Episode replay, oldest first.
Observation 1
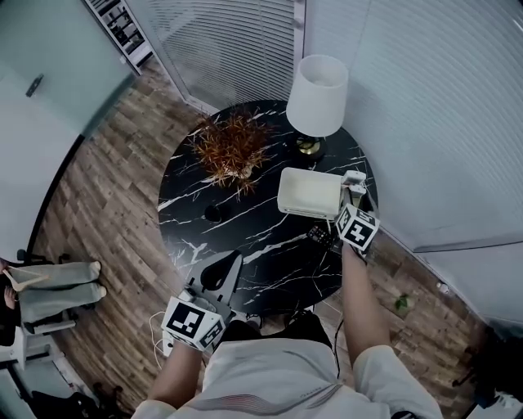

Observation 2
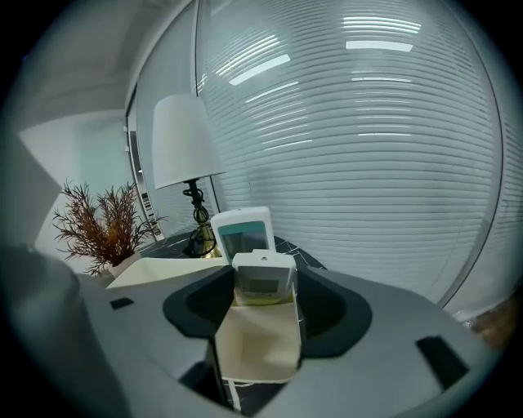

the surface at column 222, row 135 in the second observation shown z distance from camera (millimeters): 378
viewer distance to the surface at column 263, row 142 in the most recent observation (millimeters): 324
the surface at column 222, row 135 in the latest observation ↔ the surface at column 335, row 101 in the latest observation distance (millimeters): 349
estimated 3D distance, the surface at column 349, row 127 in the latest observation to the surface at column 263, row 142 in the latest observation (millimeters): 222
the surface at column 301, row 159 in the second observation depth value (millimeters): 297
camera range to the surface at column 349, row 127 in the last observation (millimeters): 216
